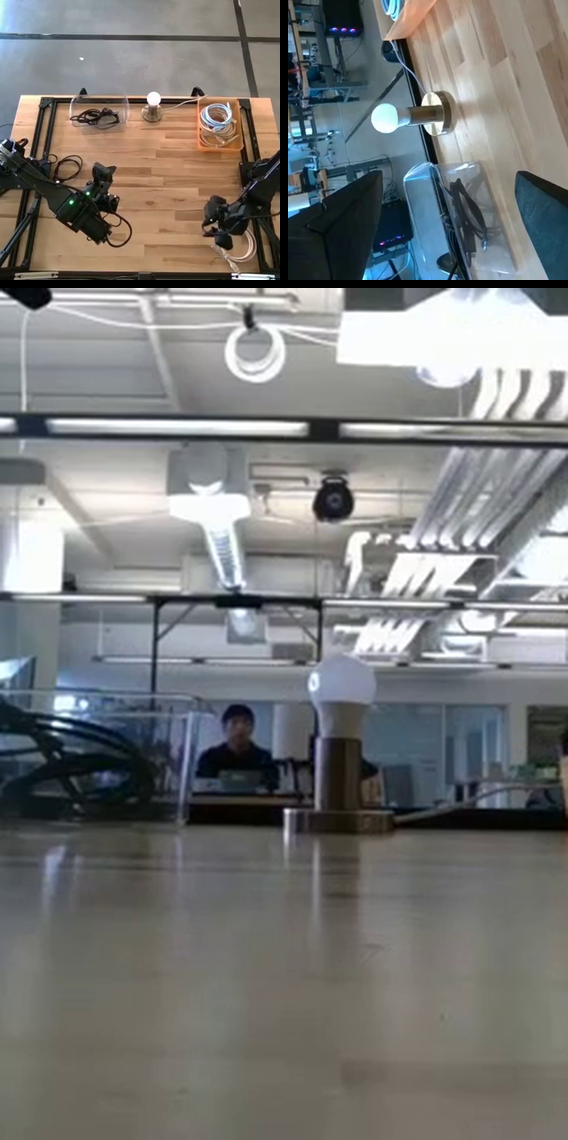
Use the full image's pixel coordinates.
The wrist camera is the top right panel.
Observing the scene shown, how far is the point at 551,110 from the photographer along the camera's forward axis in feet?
1.094

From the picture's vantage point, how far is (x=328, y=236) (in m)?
0.061

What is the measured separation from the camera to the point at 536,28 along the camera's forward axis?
0.334 m

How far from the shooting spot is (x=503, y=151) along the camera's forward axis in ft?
1.366

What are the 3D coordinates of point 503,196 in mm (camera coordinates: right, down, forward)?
(128, 97, 431)

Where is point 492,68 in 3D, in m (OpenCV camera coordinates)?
(0.105, -0.116, 0.410)

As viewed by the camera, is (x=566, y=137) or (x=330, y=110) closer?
(x=566, y=137)

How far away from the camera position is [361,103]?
3809 millimetres

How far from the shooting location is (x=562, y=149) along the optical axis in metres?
0.326

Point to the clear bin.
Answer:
(465, 214)

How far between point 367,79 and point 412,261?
8.053 feet

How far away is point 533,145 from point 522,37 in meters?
0.152

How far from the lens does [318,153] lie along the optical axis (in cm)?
439.0

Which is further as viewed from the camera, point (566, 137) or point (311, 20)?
point (311, 20)

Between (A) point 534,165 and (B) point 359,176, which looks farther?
(B) point 359,176

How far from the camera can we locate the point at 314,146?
4.236m

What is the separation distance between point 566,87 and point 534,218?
0.276 metres

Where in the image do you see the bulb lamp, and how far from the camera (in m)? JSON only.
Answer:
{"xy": [408, 116], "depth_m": 0.514}

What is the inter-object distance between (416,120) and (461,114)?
0.093 metres
